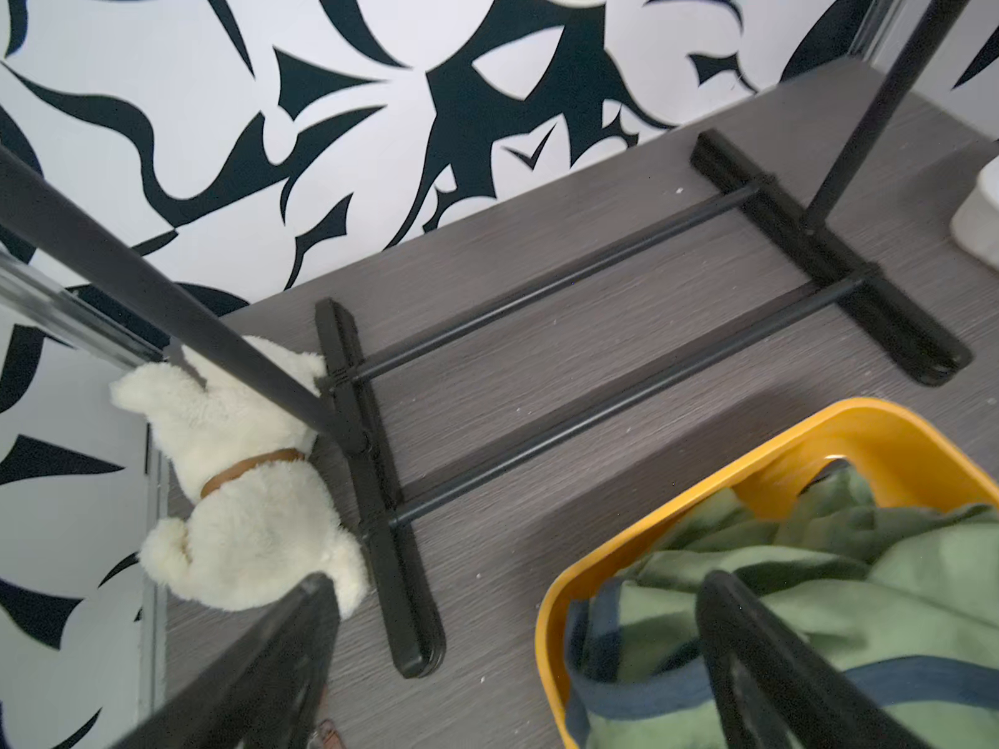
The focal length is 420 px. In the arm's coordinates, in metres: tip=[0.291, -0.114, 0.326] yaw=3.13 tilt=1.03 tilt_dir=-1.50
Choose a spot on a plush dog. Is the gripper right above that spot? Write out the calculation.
Plush dog: pixel (250, 494)
Going straight down, the gripper lands at: (555, 626)
Offset right in the picture ≈ -0.248 m
Offset up in the picture ≈ 0.089 m
Picture right, in the arm's axes = (cos(yaw), sin(yaw)) = (cos(3.13), sin(3.13)) = (-1.000, 0.012)
Picture up, in the arm's axes = (-sin(yaw), cos(yaw)) = (-0.012, -1.000)
Move = offset right × picture right + offset up × picture up = -0.248 × (-1.000, 0.012) + 0.089 × (-0.012, -1.000) = (0.247, -0.092) m
Goal = tip + move = (0.291, -0.114) + (0.247, -0.092) = (0.538, -0.206) m
Distance to move = √(0.247² + (-0.092)²) = 0.264 m
Lined up (within 0.02 m)? 0.264 ≥ 0.02, so no
